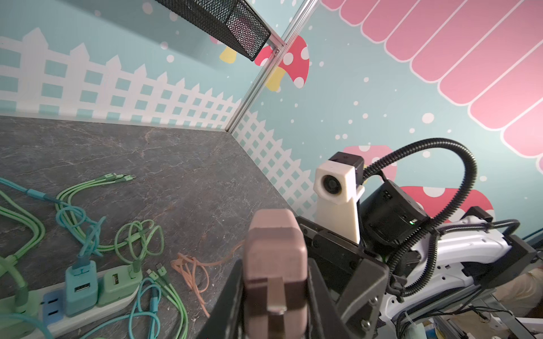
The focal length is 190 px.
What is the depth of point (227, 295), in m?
0.070
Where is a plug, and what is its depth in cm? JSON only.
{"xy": [82, 278], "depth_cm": 22.4}
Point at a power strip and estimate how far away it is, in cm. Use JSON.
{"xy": [65, 325], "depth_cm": 22.5}
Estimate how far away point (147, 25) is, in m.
0.454
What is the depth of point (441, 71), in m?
0.585
